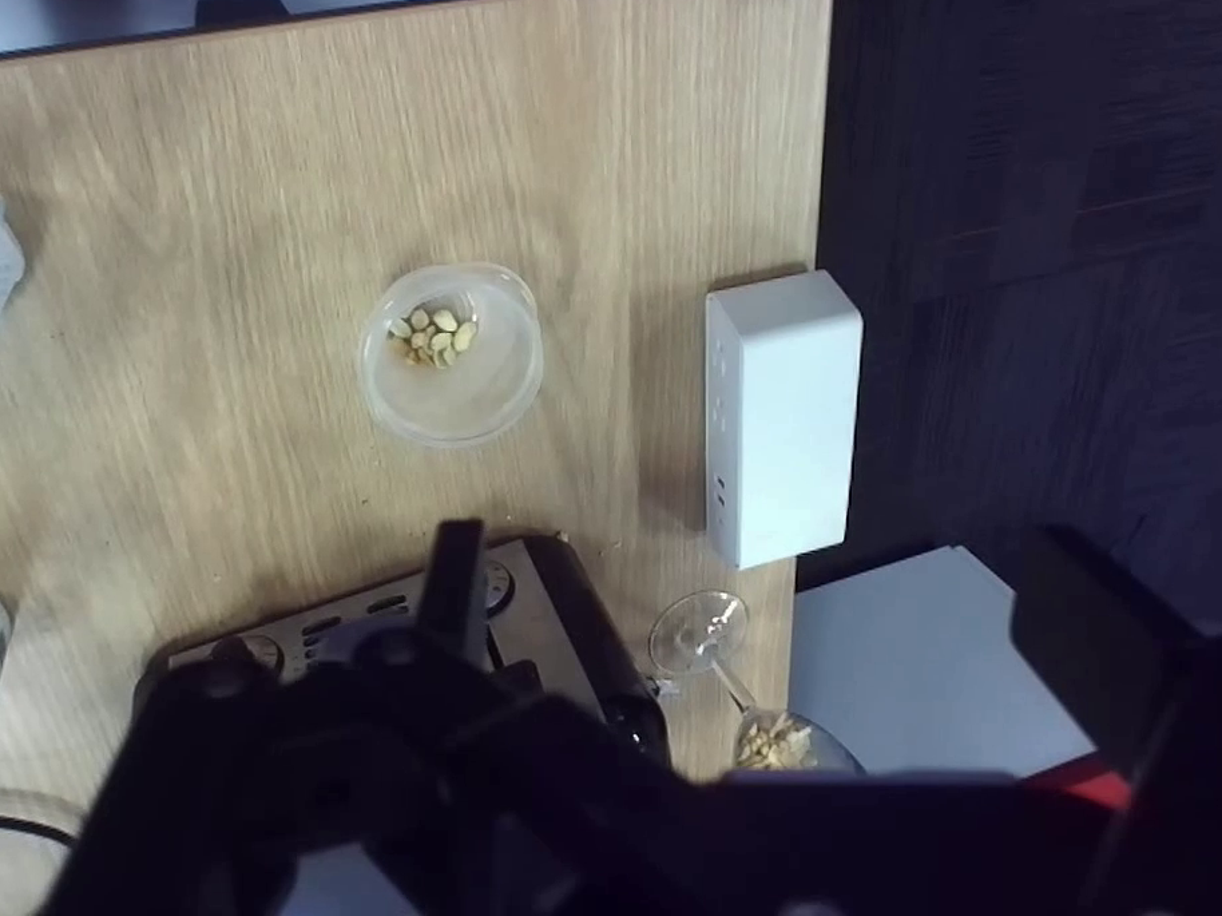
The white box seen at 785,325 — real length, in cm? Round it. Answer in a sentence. Judging from the image, the white box seen at 785,325 is about 18 cm long.
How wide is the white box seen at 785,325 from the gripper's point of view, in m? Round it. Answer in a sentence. Measured across, the white box seen at 785,325 comes to 0.09 m.
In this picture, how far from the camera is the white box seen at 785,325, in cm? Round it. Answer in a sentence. The camera sees the white box seen at 785,325 at a depth of 57 cm.
